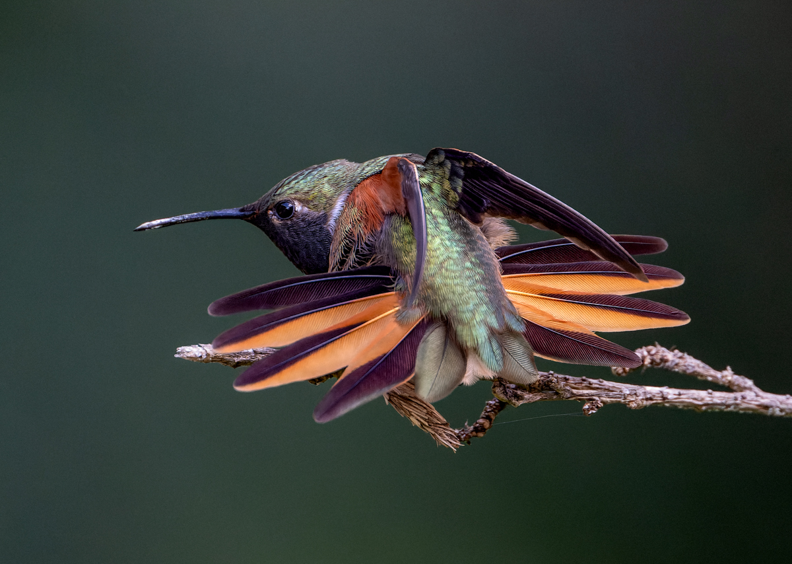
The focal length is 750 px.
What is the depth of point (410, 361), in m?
0.095
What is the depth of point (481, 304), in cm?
10.2
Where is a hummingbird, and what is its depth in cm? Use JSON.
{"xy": [432, 279], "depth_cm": 10.1}
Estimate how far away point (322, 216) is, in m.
0.112
